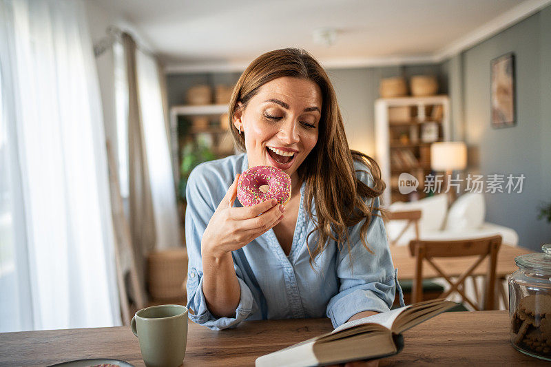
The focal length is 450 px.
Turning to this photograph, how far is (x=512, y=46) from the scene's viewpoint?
171 inches

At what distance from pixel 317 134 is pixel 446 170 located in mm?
5096

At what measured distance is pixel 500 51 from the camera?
4.68m

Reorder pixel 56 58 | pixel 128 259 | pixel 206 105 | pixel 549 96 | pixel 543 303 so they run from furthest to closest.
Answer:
pixel 206 105 > pixel 128 259 > pixel 549 96 > pixel 56 58 > pixel 543 303

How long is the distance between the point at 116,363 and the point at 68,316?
7.29 feet

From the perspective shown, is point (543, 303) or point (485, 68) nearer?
point (543, 303)

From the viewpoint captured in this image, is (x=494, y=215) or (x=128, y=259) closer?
(x=128, y=259)

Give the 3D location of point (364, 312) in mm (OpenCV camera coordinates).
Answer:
(185, 270, 936)

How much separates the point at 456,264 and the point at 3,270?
2.25 m

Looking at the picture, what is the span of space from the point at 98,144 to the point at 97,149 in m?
0.04

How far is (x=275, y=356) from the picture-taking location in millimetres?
711

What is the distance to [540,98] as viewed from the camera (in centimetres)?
377

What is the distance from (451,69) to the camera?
6137 mm

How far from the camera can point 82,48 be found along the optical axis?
3035 millimetres

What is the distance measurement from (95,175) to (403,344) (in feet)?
9.26

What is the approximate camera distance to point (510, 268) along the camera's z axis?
234 centimetres

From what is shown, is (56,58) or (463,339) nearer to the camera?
(463,339)

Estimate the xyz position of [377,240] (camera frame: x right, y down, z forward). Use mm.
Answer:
(245, 137, 1075)

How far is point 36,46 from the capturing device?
2.53 meters

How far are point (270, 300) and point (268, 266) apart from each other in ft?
0.28

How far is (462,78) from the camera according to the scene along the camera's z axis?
5.84 meters

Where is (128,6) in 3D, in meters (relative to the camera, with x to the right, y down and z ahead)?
(-1.28, -1.55, 3.91)

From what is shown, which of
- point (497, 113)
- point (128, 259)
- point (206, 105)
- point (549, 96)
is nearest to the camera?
point (549, 96)
